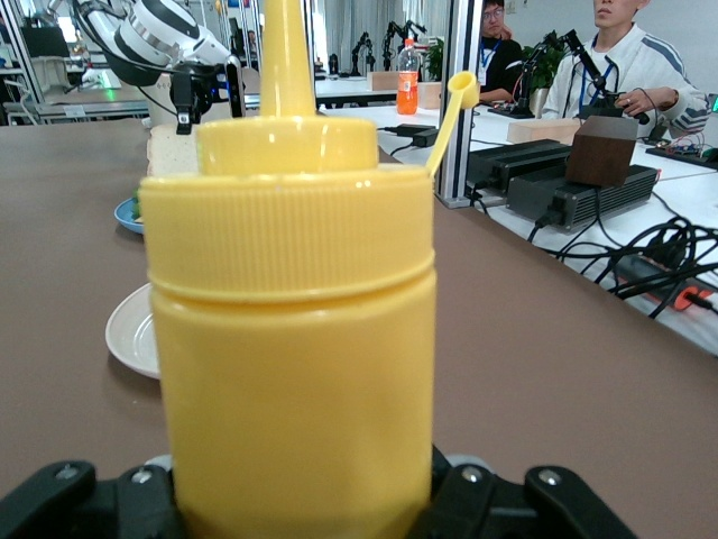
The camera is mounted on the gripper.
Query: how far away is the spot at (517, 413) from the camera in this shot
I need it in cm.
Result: 32.8 cm.
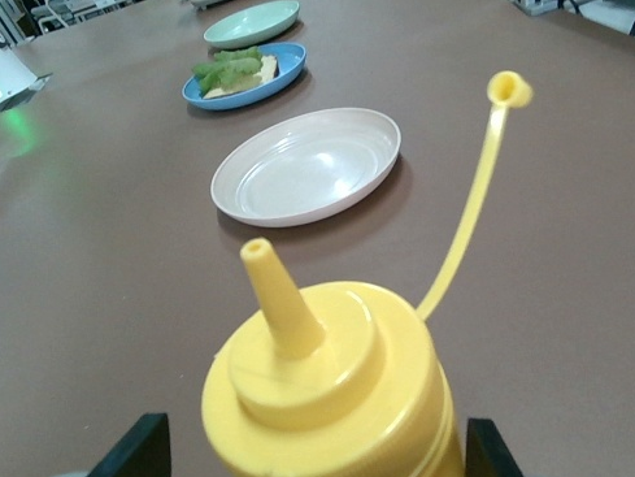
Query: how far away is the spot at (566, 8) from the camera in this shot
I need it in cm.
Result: 69.5 cm.
